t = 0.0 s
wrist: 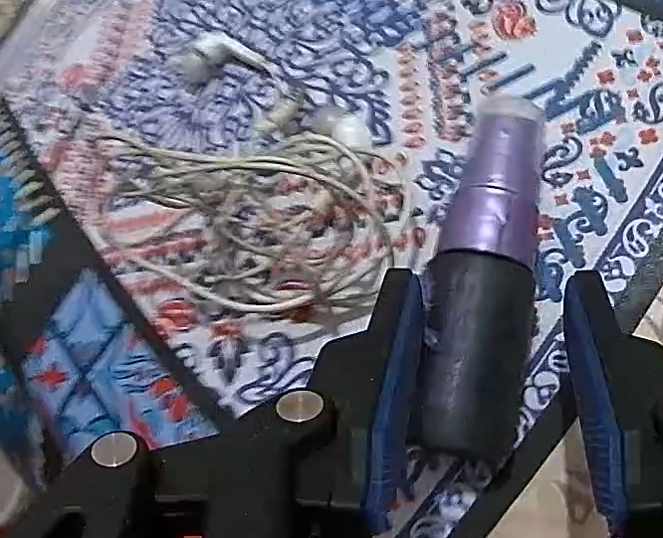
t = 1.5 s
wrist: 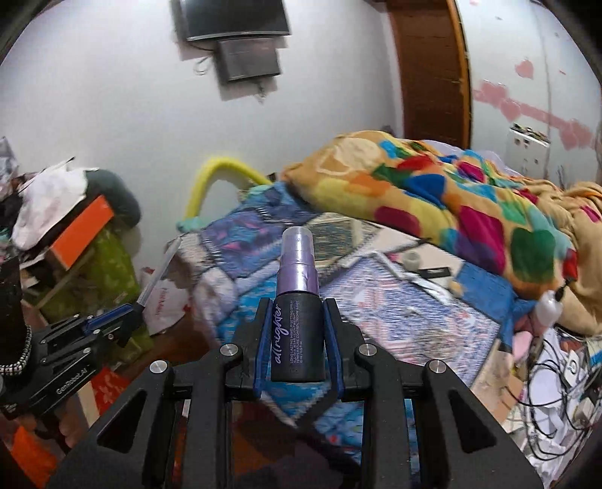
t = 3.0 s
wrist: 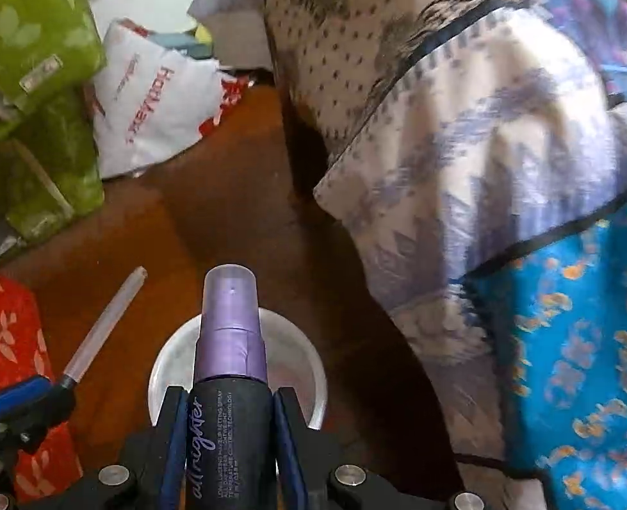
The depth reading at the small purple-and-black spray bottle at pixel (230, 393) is 10.3cm.
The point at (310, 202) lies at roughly 69.9cm from the camera.
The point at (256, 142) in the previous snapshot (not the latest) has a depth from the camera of 136.2cm.
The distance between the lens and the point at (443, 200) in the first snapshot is 16.1cm.
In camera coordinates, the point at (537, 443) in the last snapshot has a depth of 16.7cm.
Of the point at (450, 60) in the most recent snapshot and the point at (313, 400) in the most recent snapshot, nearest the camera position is the point at (450, 60) in the most recent snapshot.
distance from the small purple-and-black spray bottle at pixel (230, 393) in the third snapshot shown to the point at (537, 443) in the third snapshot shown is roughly 16.8cm
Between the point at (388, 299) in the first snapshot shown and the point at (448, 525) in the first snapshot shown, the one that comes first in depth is the point at (388, 299) in the first snapshot shown.
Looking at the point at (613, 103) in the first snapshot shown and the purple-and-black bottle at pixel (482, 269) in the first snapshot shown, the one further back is the point at (613, 103) in the first snapshot shown.
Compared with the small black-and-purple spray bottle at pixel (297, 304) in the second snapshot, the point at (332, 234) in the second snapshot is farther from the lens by 46.4cm.
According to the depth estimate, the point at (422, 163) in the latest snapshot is 20.4cm from the camera.
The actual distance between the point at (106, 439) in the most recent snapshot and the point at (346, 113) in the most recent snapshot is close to 57.8cm.
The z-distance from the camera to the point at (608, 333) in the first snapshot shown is 9.2cm.
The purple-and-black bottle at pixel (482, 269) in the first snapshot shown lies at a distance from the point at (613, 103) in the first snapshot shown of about 7.2cm.
